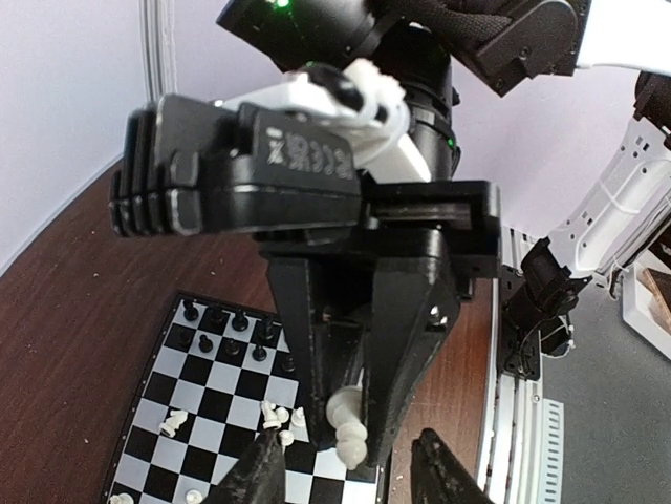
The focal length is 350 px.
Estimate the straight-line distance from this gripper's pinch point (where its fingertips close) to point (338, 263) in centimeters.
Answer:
6.4

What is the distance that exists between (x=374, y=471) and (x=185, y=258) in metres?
0.357

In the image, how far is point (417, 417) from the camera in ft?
1.223

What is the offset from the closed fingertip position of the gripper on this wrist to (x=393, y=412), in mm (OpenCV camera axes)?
(16, 1, 25)

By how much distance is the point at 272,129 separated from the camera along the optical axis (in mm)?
54

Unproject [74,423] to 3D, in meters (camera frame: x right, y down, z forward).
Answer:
(-0.296, 0.176, 0.281)

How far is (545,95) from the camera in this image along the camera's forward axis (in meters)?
0.444

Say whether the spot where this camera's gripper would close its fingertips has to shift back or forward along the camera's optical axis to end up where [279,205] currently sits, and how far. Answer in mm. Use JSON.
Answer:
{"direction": "back", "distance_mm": 36}

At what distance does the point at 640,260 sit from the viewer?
0.606 m

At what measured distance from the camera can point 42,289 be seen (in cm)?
36.6

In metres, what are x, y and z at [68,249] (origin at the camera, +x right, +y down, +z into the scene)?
(-0.413, -0.019, 0.417)

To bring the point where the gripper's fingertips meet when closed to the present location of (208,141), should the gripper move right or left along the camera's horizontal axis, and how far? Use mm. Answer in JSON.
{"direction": "left", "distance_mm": 24}

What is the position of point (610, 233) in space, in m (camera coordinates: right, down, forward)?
(0.282, -0.030, 0.303)

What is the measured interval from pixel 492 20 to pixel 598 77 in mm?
462

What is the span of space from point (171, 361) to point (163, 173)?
14.01 inches

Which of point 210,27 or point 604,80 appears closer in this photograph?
point 604,80

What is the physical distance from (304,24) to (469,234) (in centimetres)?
10.1

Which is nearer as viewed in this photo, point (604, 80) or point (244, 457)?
point (244, 457)

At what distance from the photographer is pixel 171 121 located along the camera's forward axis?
0.159ft

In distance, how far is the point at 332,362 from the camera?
0.465 feet

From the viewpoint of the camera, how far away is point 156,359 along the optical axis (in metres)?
0.340

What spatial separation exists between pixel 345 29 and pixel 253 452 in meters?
0.148

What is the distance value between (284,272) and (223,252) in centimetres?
37.4

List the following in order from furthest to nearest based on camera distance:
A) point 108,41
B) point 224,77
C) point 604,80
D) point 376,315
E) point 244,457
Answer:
1. point 224,77
2. point 108,41
3. point 604,80
4. point 376,315
5. point 244,457

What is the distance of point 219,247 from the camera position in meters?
0.476

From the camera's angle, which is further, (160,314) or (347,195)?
(160,314)

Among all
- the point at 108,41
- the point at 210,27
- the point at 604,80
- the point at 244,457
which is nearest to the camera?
the point at 244,457
